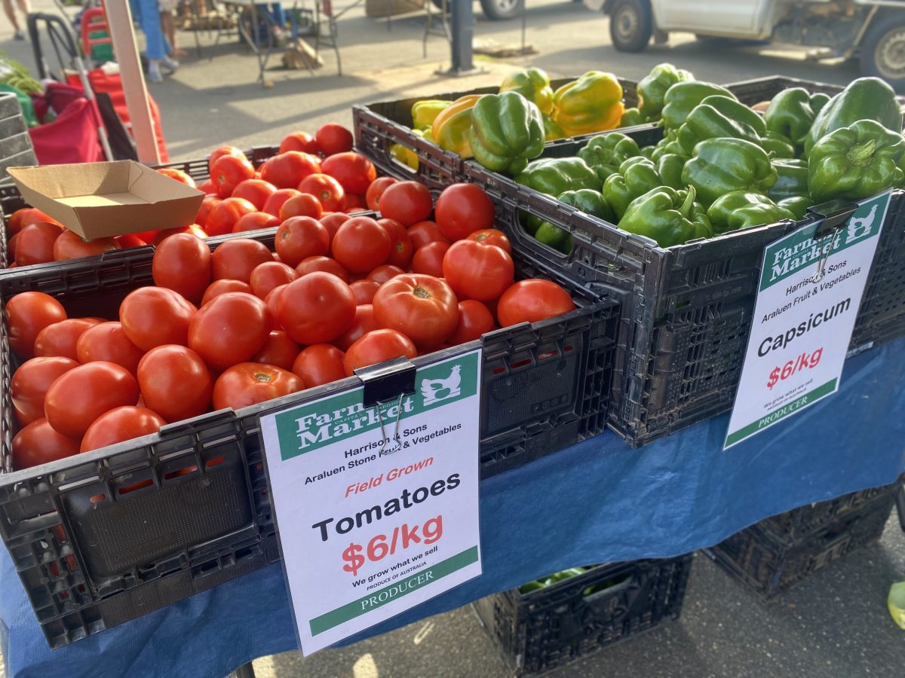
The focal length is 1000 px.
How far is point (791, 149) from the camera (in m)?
1.33
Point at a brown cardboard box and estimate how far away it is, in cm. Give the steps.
Location: (108, 196)
Edges: (16, 184), (197, 207)
Apparent size = sqrt((197 - 16)^2 + (207 - 184)^2) = 182 px
Actual size ≈ 22.9 cm
Depth = focal length * actual size / apparent size = 1000 * 22.9 / 182 = 125.8 cm
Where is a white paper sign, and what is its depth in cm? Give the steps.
Location: (377, 501)
Edges: (304, 650), (461, 354)
Apparent size = sqrt((461 - 304)^2 + (650 - 354)^2) = 335 px
Actual size ≈ 30.6 cm
Depth = focal length * actual size / apparent size = 1000 * 30.6 / 335 = 91.3 cm
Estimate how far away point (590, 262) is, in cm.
109.3
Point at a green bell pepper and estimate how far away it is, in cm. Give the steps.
Location: (667, 217)
Edges: (625, 212), (709, 221)
Apparent size = sqrt((709 - 625)^2 + (221 - 212)^2) = 84 px
Actual size ≈ 9.1 cm
Depth = focal length * actual size / apparent size = 1000 * 9.1 / 84 = 108.3 cm
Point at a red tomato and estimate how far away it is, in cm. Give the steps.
Location: (87, 396)
Edges: (46, 416), (131, 374)
Apparent size = sqrt((131 - 46)^2 + (416 - 374)^2) = 95 px
Actual size ≈ 8.7 cm
Depth = focal length * actual size / apparent size = 1000 * 8.7 / 95 = 91.6 cm
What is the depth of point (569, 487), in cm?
107.8
